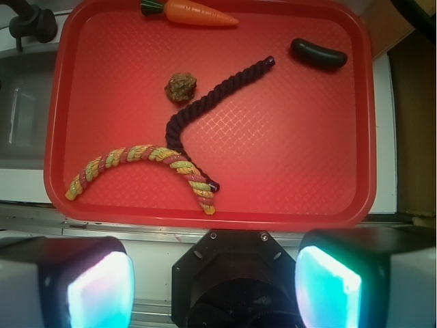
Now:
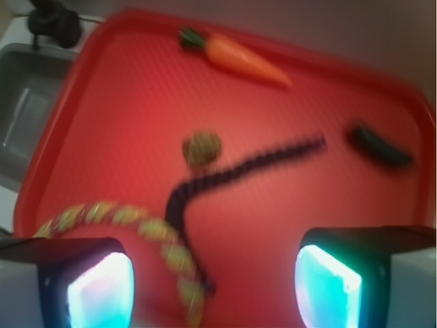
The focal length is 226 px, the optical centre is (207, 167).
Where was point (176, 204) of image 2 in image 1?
[172, 134]
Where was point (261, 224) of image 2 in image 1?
[240, 133]
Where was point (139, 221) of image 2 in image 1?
[149, 150]
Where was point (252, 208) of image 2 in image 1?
[231, 123]
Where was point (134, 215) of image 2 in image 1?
[144, 148]
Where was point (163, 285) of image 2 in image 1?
[179, 197]
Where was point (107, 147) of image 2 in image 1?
[106, 108]
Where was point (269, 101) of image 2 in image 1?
[223, 40]
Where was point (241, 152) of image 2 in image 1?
[211, 83]
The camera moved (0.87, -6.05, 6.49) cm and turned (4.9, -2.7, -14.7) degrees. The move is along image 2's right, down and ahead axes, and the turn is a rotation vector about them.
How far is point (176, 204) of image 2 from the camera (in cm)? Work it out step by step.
Match in image 1: (172, 134)
Lens distortion: small
With the camera's turn undone = (172, 134) rotated by (-4.9, 2.7, 14.7) degrees = (190, 147)
Shift in y = 147 - 204 = -57 px
Pixels from centre = 147 - 167 = -20 px
Depth = (focal length × move down - pixels from centre × move ahead) / shift = (226 × (-6.05) - (-20) × 6.49) / (-57) = (-1367.3 - (-129.8)) / (-57) = -1237.5 / (-57) = 21.7 cm
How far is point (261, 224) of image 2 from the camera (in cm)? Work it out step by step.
Match in image 1: (240, 133)
Lens distortion: small
With the camera's turn undone = (240, 133) rotated by (-4.9, 2.7, 14.7) degrees = (256, 163)
Shift in y = 163 - 224 = -61 px
Pixels from centre = 163 - 167 = -4 px
Depth = (focal length × move down - pixels from centre × move ahead) / shift = (226 × (-6.05) - (-4) × 6.49) / (-61) = (-1367.3 - (-25.96)) / (-61) = -1341.34 / (-61) = 22.0 cm
